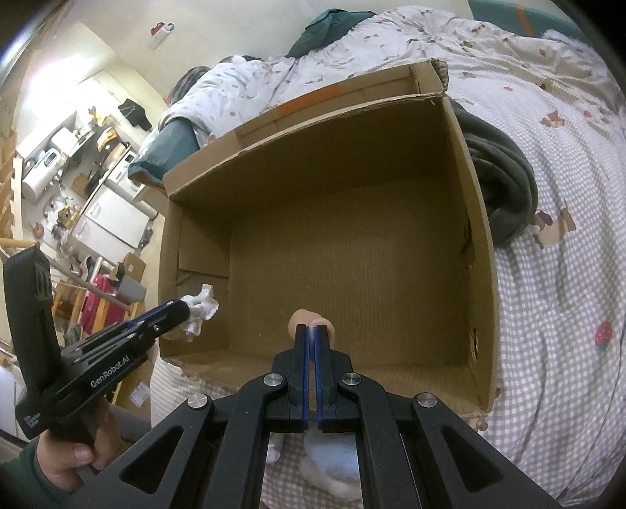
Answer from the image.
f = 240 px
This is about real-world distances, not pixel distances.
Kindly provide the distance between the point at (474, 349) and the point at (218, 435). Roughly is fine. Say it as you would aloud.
One hundred fifty-seven millimetres.
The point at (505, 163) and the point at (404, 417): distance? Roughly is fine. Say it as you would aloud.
Two hundred fifteen millimetres.
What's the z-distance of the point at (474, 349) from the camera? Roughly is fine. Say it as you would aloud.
One hundred thirty millimetres.
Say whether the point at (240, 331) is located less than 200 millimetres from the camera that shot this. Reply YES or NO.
NO.
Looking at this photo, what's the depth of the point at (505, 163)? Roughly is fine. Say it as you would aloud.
One hundred forty-four millimetres.
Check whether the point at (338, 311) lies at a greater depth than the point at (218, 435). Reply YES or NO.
YES.
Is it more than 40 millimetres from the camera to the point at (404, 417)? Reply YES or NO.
YES.
